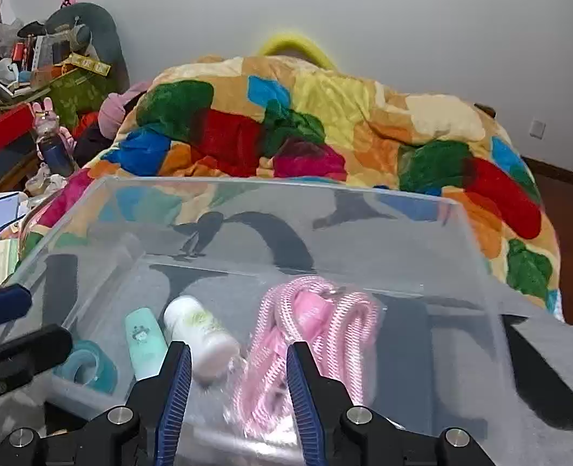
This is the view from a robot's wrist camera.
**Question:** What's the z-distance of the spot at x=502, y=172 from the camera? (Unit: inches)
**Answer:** The camera is 20.0 inches from the spot at x=502, y=172.

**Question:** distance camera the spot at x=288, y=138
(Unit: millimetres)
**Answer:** It's 646 millimetres away.

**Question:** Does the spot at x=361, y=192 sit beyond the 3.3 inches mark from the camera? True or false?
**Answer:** true

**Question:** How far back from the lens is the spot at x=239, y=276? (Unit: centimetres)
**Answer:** About 24.4 centimetres.

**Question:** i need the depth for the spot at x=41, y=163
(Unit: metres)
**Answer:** 0.918 metres from the camera.

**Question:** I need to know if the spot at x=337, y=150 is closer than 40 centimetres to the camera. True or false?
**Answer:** false

